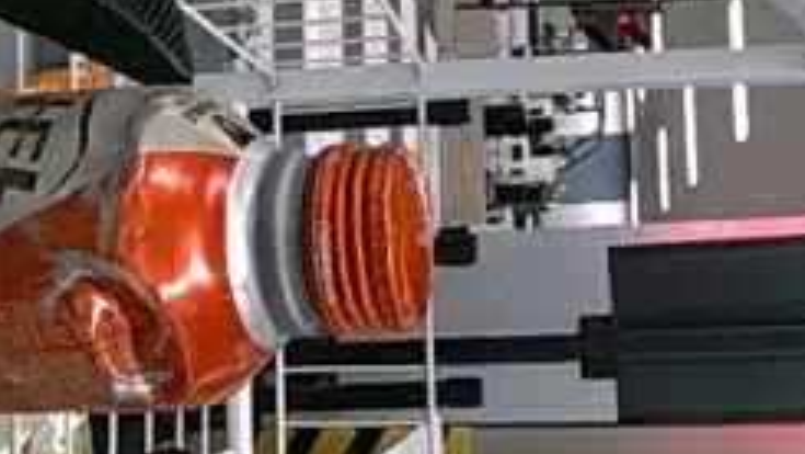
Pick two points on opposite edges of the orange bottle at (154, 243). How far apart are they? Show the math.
Actual size ~ 5.7 cm
Opposite edges: (154, 90), (154, 403)
Size in pixels = 403 - 90 = 313 px
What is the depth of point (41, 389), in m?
0.13
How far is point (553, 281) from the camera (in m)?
1.96
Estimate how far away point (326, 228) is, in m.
0.12
